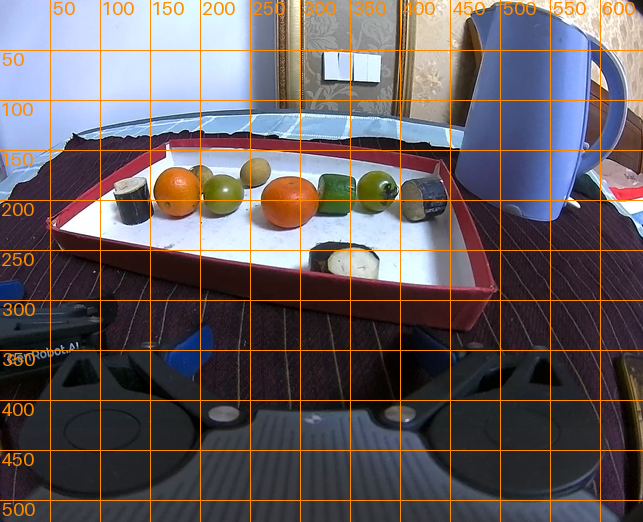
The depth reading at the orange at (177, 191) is 9 inches.
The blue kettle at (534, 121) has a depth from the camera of 8 inches.
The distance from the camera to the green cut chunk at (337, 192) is 9 inches.
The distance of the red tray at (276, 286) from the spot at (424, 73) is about 39 inches.
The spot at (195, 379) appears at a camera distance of 5 inches.
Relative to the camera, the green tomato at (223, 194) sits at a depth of 9 inches.
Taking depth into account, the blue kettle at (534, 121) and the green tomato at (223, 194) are 12 inches apart.
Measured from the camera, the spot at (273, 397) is 5 inches away.
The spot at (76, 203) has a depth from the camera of 8 inches.
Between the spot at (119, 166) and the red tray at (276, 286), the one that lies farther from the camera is the spot at (119, 166).
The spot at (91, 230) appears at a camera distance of 9 inches.
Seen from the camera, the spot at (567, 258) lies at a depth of 8 inches.
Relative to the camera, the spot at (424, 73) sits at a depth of 32 inches.
